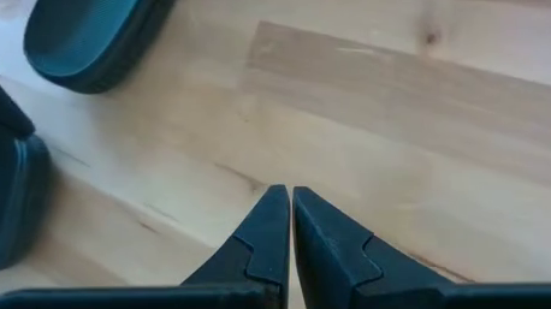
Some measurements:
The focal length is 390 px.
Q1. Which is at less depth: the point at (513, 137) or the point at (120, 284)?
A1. Between the point at (513, 137) and the point at (120, 284), the lens is nearest to the point at (513, 137).

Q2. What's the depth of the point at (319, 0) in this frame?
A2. In camera coordinates, the point at (319, 0) has a depth of 21.4 centimetres.

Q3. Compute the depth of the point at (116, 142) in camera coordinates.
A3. The photo places the point at (116, 142) at a depth of 25.7 centimetres.

